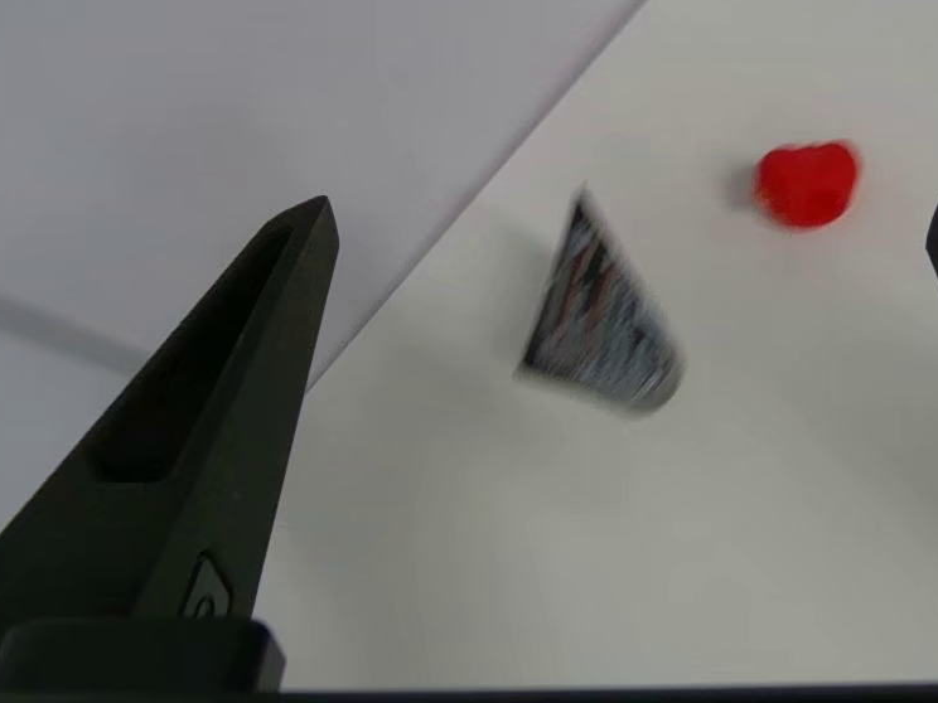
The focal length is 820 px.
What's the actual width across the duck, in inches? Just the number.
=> 2.0
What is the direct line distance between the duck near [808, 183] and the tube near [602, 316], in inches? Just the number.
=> 5.4
